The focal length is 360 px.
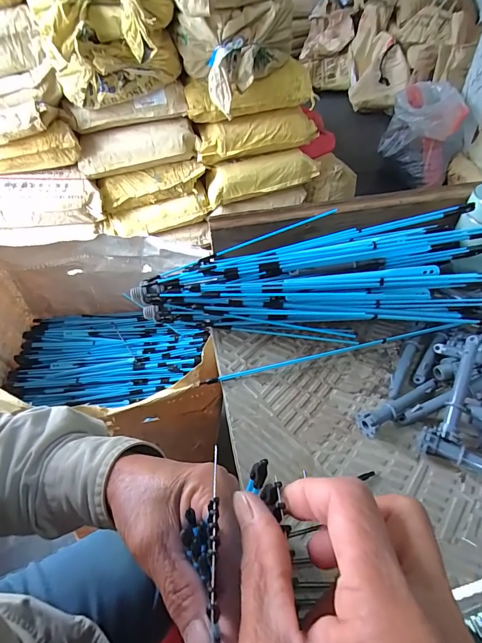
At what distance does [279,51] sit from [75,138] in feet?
2.293

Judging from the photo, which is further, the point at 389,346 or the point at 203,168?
the point at 203,168

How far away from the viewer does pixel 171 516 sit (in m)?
0.210

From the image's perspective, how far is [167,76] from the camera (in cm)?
101.7

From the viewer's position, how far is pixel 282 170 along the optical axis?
1294 mm

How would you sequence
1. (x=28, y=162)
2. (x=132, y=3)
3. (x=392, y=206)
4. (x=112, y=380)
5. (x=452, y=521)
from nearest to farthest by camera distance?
(x=452, y=521) → (x=392, y=206) → (x=112, y=380) → (x=132, y=3) → (x=28, y=162)

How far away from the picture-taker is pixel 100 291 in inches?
28.19

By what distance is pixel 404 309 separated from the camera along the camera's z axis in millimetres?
375

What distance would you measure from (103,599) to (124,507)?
0.890ft

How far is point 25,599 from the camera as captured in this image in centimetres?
38.8

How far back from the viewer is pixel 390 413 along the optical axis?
331 mm

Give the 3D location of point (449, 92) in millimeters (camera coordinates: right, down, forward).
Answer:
(1082, -1193, 1797)

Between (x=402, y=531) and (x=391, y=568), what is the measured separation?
1.10 inches

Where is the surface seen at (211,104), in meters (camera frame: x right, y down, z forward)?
(-0.095, -0.690, 1.077)

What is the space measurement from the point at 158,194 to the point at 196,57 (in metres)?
0.456

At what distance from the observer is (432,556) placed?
134 mm

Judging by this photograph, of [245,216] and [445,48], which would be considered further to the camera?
[445,48]

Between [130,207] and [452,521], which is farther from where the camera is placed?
[130,207]

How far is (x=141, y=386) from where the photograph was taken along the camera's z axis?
59.0 cm

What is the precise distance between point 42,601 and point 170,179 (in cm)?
117.0

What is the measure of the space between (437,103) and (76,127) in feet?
5.663

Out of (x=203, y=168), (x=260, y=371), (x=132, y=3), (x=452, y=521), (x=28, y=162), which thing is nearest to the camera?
(x=452, y=521)

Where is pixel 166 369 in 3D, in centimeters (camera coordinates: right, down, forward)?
(-12.3, 7.7, 59.7)
